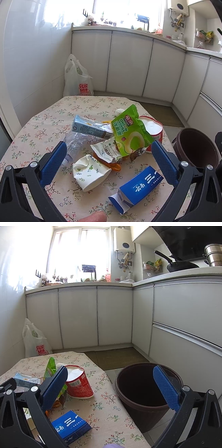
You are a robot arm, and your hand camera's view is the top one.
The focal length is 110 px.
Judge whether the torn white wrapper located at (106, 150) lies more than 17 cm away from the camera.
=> Yes.
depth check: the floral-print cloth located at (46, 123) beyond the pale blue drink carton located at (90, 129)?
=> Yes.
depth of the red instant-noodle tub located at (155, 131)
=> 27.8 cm from the camera.
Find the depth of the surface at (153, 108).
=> 110.9 cm from the camera.
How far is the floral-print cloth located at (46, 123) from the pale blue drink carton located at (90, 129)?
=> The distance is about 22.6 cm.
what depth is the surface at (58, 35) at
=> It's about 60.5 cm away.
